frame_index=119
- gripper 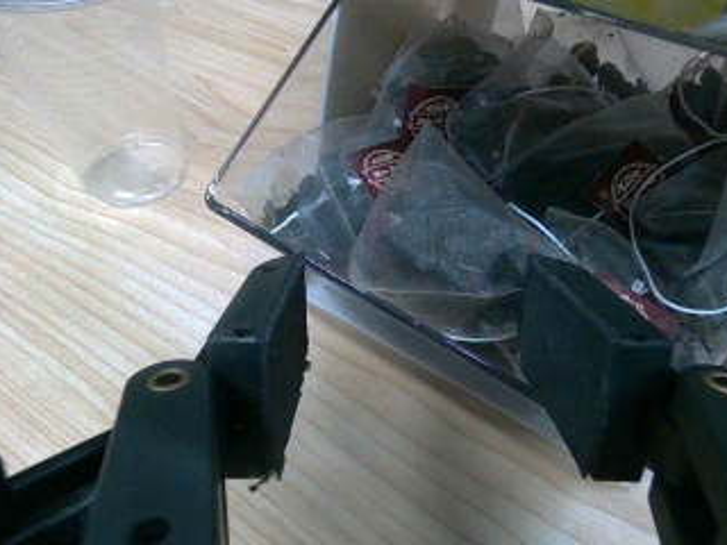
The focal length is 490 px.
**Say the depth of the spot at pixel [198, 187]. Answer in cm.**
About 23.7 cm.

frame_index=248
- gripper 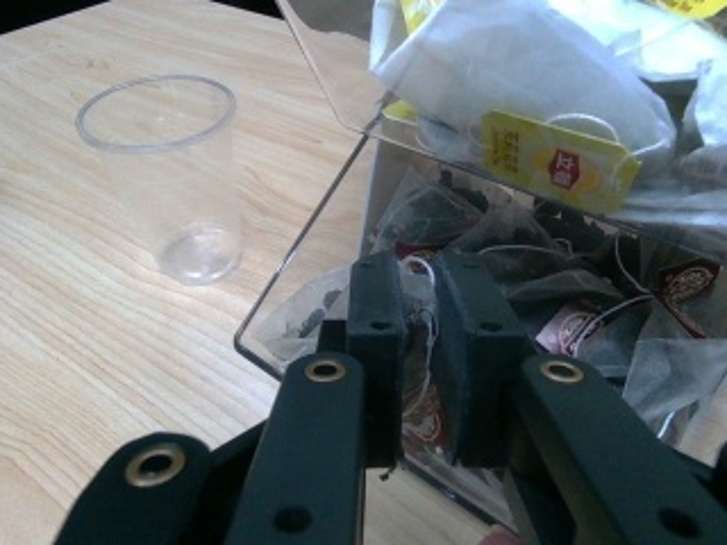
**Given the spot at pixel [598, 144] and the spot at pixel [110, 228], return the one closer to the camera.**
The spot at pixel [598, 144].

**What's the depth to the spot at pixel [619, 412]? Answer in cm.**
About 6.4 cm.

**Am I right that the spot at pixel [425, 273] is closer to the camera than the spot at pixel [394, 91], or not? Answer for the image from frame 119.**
Yep.

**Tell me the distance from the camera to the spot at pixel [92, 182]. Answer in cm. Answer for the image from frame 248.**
About 33.9 cm.

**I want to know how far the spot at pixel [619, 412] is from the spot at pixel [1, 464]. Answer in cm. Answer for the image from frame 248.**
About 23.8 cm.

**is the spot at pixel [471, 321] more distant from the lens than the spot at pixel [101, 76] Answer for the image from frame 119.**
Nope.

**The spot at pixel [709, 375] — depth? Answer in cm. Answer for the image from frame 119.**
About 6.8 cm.

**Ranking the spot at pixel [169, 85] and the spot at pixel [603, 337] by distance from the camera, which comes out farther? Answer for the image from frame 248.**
The spot at pixel [169, 85].

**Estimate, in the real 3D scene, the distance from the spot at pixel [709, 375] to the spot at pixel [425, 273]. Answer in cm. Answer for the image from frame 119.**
About 6.0 cm.

